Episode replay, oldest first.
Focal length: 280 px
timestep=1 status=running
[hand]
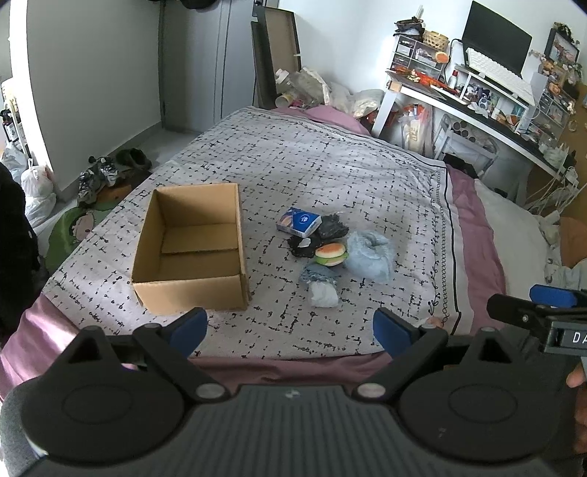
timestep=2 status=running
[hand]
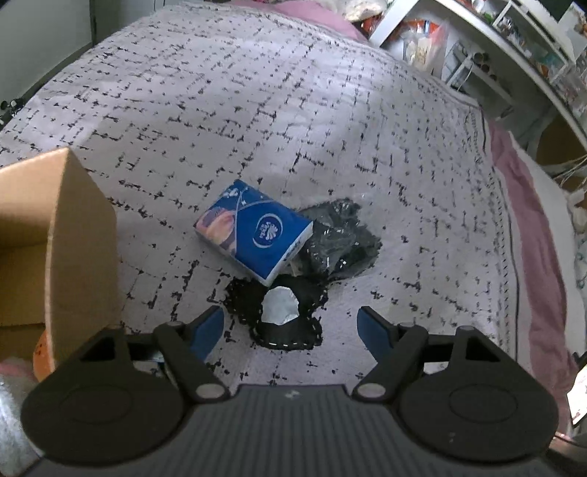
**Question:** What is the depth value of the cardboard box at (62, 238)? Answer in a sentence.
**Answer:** The depth at the cardboard box at (62, 238) is 3.6 inches.

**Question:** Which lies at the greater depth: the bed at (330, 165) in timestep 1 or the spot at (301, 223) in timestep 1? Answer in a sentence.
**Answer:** Out of the bed at (330, 165) in timestep 1 and the spot at (301, 223) in timestep 1, the one further from the camera is the bed at (330, 165) in timestep 1.

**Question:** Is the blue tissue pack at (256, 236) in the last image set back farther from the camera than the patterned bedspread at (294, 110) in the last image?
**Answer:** Nope

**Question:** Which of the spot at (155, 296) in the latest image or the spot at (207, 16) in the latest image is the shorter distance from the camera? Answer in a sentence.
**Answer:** Between the spot at (207, 16) in the latest image and the spot at (155, 296) in the latest image, the nearer to the camera turns out to be the spot at (155, 296) in the latest image.

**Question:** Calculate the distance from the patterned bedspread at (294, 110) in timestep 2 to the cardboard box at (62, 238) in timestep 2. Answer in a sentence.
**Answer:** The patterned bedspread at (294, 110) in timestep 2 and the cardboard box at (62, 238) in timestep 2 sit about 10.4 inches from each other.

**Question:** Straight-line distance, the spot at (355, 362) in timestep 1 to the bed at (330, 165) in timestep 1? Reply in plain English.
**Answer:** Straight-line distance, the spot at (355, 362) in timestep 1 to the bed at (330, 165) in timestep 1: 20.3 inches.

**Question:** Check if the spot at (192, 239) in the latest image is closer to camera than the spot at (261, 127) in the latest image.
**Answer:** Yep

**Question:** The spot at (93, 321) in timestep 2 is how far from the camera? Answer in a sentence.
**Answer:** By my estimate, the spot at (93, 321) in timestep 2 is 4.2 inches from the camera.

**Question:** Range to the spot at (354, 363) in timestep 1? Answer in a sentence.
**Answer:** The distance from the camera to the spot at (354, 363) in timestep 1 is 13.3 inches.

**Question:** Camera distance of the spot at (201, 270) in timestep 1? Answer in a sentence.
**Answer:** Measured from the camera, the spot at (201, 270) in timestep 1 is 16.9 inches away.

